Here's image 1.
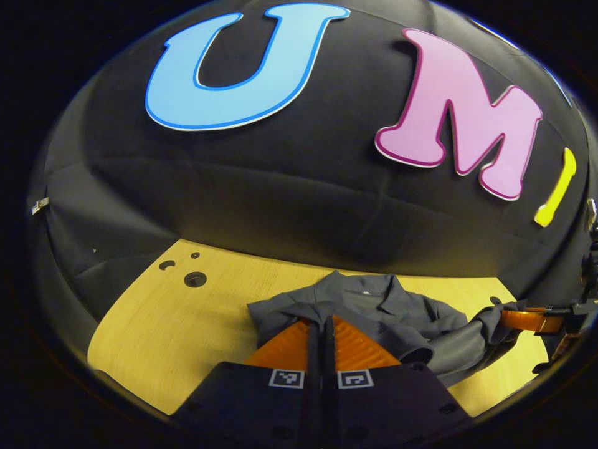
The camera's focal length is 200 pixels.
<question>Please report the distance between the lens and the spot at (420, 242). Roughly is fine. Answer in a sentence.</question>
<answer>Relative to the camera, the spot at (420, 242) sits at a depth of 360 mm.</answer>
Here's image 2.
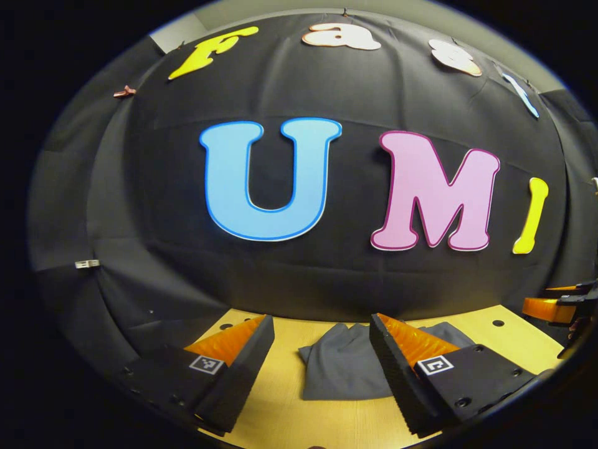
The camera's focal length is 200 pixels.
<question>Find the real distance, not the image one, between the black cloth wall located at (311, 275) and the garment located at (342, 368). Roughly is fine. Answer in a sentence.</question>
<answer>Measured in 3D, the distance from the black cloth wall located at (311, 275) to the garment located at (342, 368) is 285 mm.</answer>
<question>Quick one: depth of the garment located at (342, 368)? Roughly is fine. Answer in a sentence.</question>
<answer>Along the camera's viewing axis, the garment located at (342, 368) is 350 mm out.</answer>
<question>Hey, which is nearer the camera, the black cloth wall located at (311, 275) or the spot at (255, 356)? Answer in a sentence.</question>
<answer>Looking at the black cloth wall located at (311, 275) and the spot at (255, 356), what sits nearer the lens is the spot at (255, 356).</answer>
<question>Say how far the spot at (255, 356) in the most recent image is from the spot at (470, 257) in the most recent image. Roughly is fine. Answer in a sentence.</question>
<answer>The direct distance between the spot at (255, 356) in the most recent image and the spot at (470, 257) in the most recent image works out to 574 mm.</answer>
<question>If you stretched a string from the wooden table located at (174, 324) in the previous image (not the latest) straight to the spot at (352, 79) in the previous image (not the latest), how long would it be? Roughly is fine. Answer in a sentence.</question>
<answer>The wooden table located at (174, 324) in the previous image (not the latest) and the spot at (352, 79) in the previous image (not the latest) sit about 519 mm from each other.</answer>
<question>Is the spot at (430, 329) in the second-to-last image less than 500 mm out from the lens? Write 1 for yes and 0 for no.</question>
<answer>1</answer>
